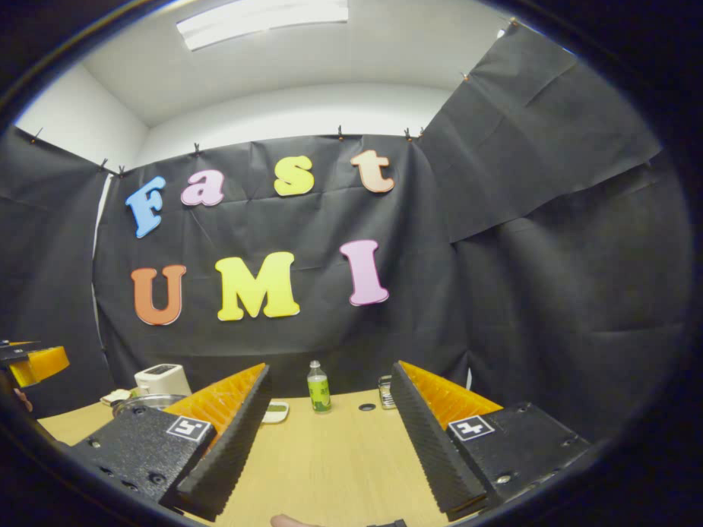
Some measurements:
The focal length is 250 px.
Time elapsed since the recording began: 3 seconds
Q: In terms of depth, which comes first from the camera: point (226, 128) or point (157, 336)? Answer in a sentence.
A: I'd say point (157, 336).
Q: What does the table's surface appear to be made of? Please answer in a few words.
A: Light-coloured wood.
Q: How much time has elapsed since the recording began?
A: The elapsed time is 3 seconds.
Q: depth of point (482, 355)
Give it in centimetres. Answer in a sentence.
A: It's about 87 cm away.
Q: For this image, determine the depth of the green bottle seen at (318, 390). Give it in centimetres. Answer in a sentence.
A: The camera is 65 cm from the green bottle seen at (318, 390).
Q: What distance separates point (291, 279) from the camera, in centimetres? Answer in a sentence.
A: I'd estimate 101 cm.
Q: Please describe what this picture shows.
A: A fisheye view shows a two-jawed gripper above a table holding several small objects, with large colourful letters mounted on a dark backdrop behind it.
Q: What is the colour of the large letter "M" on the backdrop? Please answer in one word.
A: Yellow
